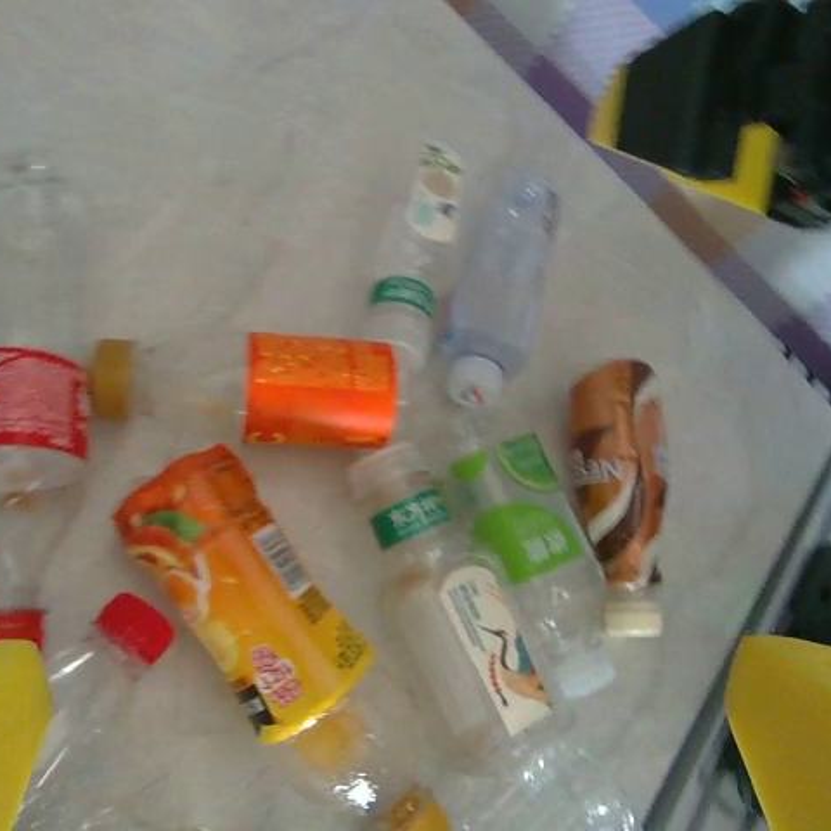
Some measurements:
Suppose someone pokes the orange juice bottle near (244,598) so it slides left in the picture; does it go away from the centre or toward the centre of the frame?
away from the centre
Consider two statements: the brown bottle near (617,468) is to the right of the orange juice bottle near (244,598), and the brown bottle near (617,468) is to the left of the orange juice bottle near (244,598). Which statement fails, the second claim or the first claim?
the second claim
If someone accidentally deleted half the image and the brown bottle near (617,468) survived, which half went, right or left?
left
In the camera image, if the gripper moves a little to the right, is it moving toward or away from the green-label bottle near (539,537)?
toward
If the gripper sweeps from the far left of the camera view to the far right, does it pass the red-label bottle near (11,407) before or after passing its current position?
before
